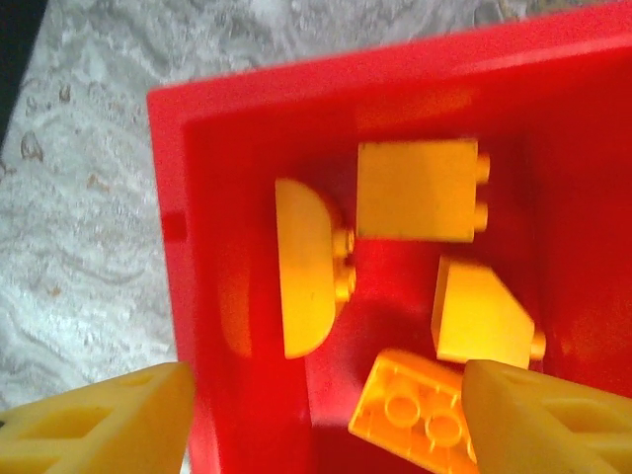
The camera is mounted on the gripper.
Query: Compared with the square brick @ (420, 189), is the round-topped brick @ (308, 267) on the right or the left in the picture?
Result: left
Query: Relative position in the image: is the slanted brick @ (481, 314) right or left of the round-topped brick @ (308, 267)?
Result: right
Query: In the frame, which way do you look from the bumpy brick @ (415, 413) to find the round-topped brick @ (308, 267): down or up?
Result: up
